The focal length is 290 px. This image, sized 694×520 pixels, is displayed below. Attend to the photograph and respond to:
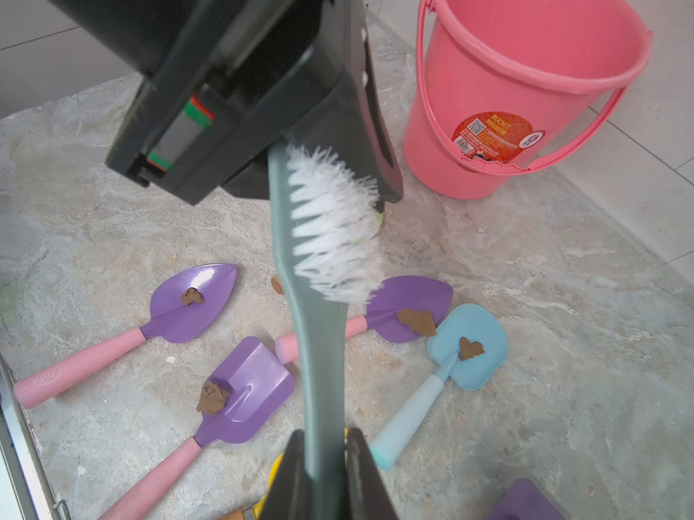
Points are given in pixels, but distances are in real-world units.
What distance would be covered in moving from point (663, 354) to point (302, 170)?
1.701 feet

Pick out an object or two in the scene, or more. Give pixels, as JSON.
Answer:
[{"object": "brush", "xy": [319, 360]}]

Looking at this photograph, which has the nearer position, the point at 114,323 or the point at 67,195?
the point at 114,323

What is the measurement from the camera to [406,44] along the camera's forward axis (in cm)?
58.8

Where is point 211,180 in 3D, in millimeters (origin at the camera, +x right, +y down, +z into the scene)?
(-48, -26, 101)

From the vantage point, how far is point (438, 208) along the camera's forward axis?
43.0 cm

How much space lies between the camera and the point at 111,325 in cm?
29.6

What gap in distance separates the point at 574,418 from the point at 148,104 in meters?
0.443

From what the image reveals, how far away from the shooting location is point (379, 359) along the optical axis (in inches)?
12.75

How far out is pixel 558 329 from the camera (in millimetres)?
377

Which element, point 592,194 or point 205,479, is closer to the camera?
point 205,479

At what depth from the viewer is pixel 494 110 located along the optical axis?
1.043 feet

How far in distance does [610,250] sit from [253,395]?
1.679 ft

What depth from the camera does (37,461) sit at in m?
0.235

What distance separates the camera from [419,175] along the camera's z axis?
0.432m

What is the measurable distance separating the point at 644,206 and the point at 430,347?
0.381 meters

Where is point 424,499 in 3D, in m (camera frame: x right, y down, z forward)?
(0.073, 0.213, 0.274)

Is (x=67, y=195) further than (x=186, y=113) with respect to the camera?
Yes
